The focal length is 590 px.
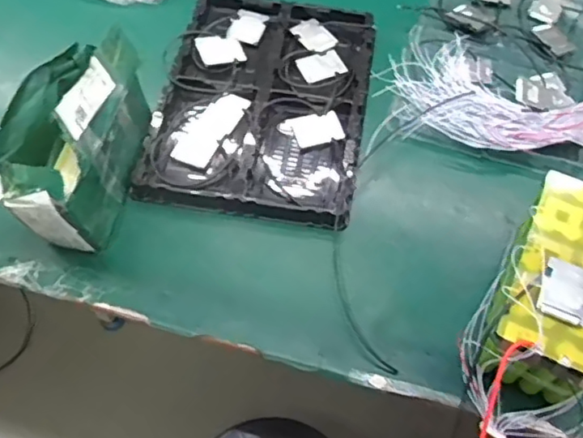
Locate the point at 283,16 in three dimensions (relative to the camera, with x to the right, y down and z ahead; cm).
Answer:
(-1.5, -39.6, 115.5)

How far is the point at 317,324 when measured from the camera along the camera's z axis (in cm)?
85.8

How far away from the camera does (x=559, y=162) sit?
0.967 metres

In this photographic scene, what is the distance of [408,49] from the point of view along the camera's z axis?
1.105m

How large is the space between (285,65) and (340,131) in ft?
0.602

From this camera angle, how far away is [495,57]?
3.623ft

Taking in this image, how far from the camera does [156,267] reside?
91.5cm

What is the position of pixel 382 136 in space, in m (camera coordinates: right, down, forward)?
(0.159, -0.143, 1.017)

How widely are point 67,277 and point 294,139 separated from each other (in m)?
0.418

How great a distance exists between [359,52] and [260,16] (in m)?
0.217

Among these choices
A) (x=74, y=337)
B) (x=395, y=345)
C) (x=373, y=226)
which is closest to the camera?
(x=395, y=345)

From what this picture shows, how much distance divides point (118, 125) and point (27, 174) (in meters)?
0.200

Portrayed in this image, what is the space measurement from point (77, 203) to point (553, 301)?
0.646m

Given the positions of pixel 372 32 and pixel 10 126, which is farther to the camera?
pixel 372 32

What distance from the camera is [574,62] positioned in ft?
3.619

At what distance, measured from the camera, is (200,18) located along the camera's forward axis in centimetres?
115.0

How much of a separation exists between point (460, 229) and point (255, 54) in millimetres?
503

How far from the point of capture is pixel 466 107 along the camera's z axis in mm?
1003

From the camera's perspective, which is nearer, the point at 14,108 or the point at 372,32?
the point at 14,108

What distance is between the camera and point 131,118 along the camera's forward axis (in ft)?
3.201

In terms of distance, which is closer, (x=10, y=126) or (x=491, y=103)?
(x=10, y=126)

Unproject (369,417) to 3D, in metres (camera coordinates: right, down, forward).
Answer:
(0.201, 0.510, 1.503)

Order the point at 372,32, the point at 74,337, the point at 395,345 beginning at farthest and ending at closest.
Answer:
the point at 74,337
the point at 372,32
the point at 395,345
